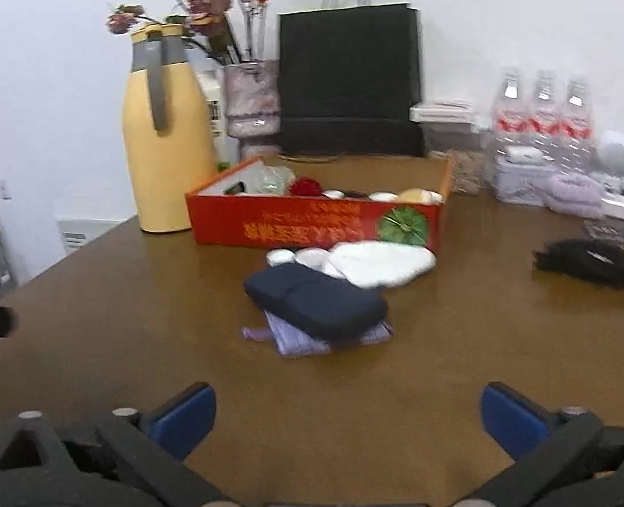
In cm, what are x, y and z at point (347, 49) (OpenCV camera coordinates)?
(5.5, -34.8, 68.1)

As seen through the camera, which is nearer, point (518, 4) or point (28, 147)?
point (518, 4)

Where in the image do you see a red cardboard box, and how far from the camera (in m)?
(317, 229), 0.510 m

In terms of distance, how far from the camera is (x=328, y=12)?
0.67 meters

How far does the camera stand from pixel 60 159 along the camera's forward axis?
1.23 meters

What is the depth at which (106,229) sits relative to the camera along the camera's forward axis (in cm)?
125.3

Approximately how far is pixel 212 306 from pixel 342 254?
151 mm

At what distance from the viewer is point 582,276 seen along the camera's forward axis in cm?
40.5

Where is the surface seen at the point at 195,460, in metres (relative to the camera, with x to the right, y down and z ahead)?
(-0.079, 0.134, 0.255)

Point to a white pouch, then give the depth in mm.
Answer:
(381, 261), 448 mm

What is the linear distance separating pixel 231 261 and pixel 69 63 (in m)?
1.02

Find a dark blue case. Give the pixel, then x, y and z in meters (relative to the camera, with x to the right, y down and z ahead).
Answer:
(317,302), at (0.004, 0.041, 0.362)

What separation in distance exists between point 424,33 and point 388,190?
0.32 metres

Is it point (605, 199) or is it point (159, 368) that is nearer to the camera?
point (159, 368)

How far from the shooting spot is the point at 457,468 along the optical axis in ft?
0.75

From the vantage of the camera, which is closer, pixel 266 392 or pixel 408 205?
pixel 266 392

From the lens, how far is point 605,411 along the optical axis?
0.24m

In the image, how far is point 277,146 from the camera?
0.82 m

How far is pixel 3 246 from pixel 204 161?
5.197 ft

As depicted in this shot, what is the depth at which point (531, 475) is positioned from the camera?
58 millimetres
